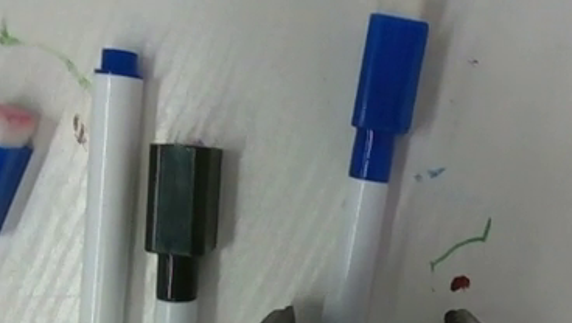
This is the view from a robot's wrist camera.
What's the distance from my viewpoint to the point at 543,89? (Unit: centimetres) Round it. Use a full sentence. From the lens, the point at 543,89 is about 14 cm away.
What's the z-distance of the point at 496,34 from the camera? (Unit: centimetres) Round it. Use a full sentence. The point at 496,34 appears at a camera distance of 14 cm.
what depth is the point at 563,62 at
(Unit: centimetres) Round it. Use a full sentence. The camera sees the point at 563,62 at a depth of 14 cm.
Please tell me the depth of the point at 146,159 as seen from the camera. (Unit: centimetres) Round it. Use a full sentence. Seen from the camera, the point at 146,159 lies at a depth of 15 cm.
